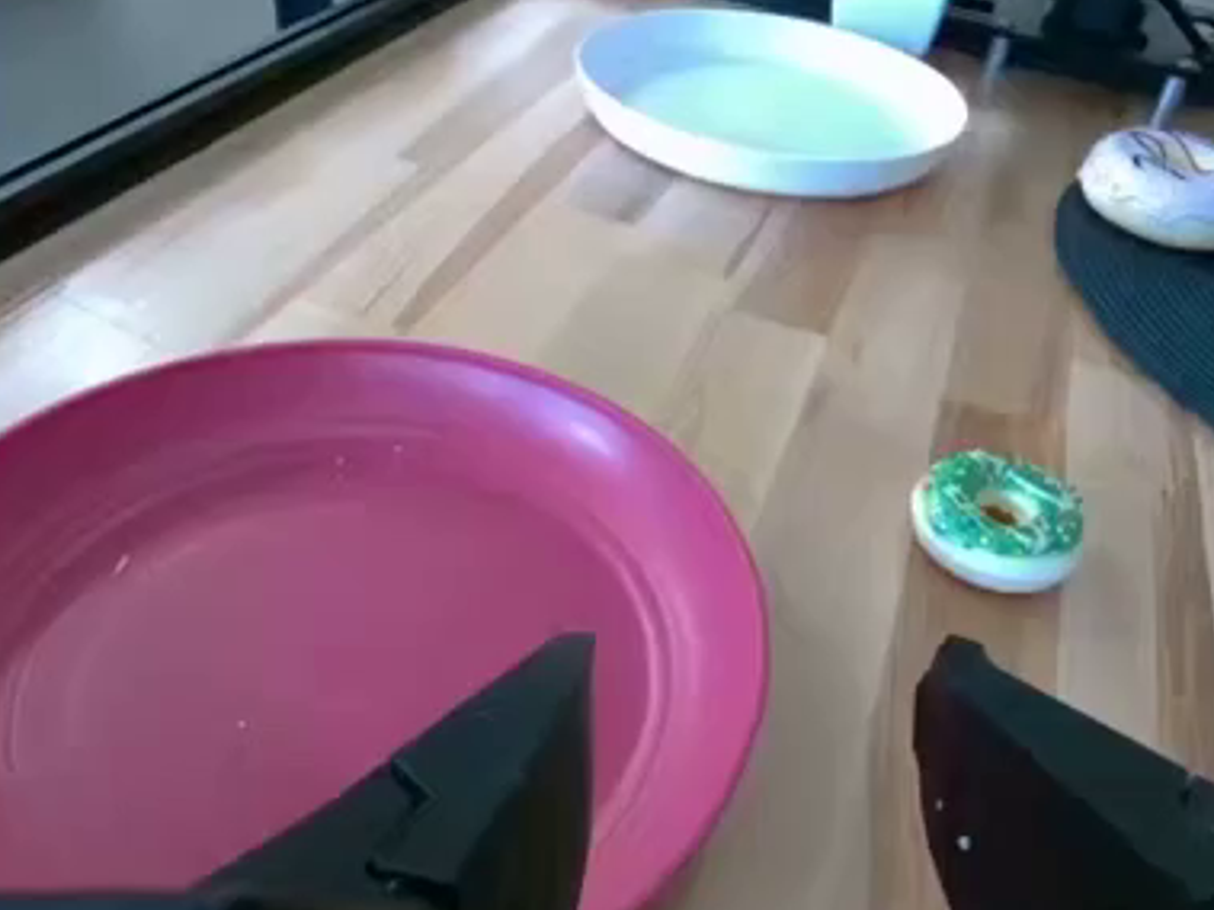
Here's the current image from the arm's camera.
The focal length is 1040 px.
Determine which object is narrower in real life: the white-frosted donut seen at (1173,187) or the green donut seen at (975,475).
the green donut
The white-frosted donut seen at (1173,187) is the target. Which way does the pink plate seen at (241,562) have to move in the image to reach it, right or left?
right
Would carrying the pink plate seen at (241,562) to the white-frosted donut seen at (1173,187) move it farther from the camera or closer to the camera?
farther
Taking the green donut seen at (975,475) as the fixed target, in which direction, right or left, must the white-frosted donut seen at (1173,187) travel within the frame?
left
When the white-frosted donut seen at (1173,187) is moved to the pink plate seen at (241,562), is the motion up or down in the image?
down
